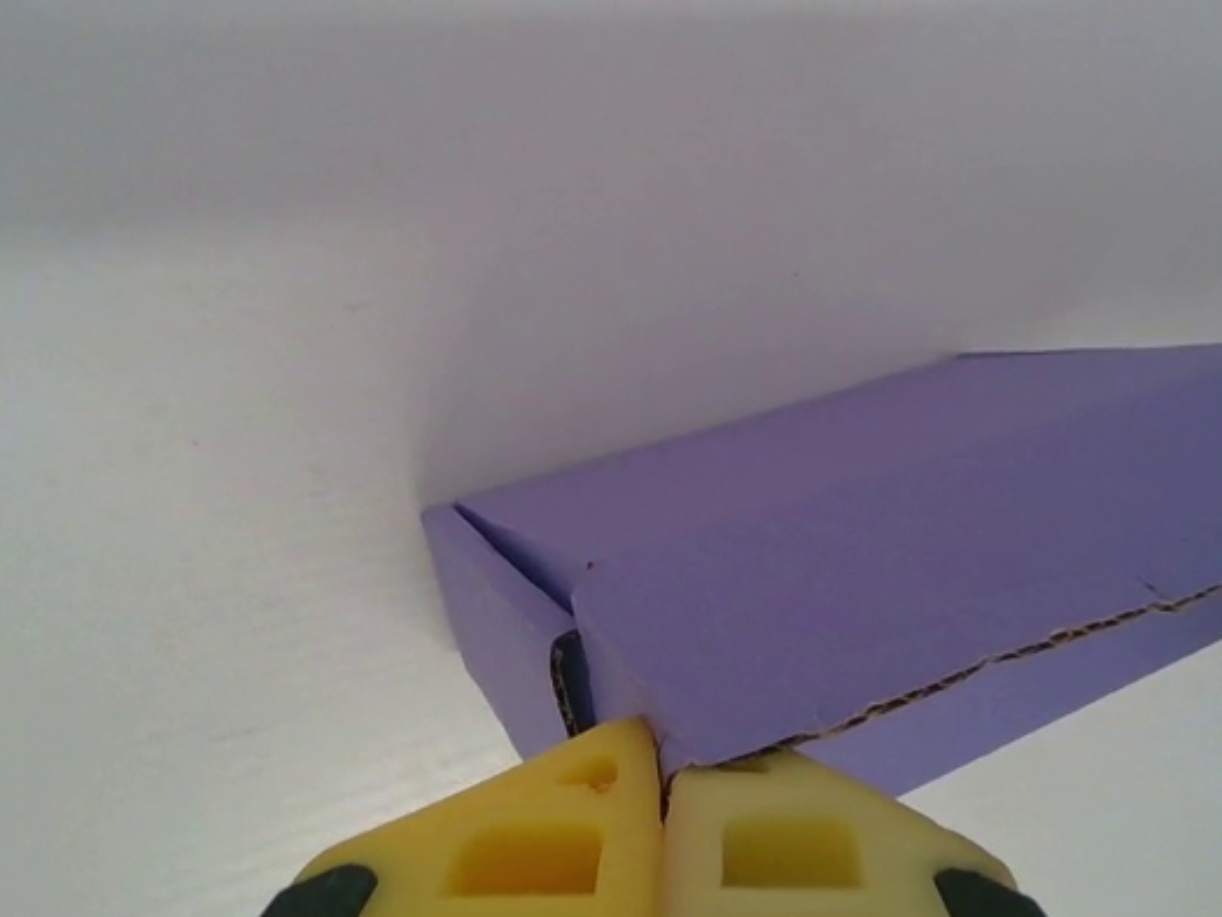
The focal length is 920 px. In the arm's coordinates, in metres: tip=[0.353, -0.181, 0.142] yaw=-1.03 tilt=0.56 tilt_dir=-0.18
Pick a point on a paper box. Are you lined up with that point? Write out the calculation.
Paper box: pixel (887, 575)
Spot straight below the gripper: (591, 691)
Gap right in the picture: about 0.029 m
Gap up in the picture: about 0.017 m
Picture right, in the arm's axes = (cos(yaw), sin(yaw)) = (cos(-1.03), sin(-1.03)) = (0.515, -0.857)
Picture up, in the arm's axes = (-sin(yaw), cos(yaw)) = (0.857, 0.515)
Move = gap right * picture right + gap up * picture up = 0.029 * (0.515, -0.857) + 0.017 * (0.857, 0.515) = (0.030, -0.016) m
Target = tip + move = (0.353, -0.181) + (0.030, -0.016) = (0.383, -0.197) m
Distance to move = sqrt(0.030^2 + (-0.016)^2) = 0.034 m
Lined up (within 0.02 m)? 0.034 >= 0.02, so no
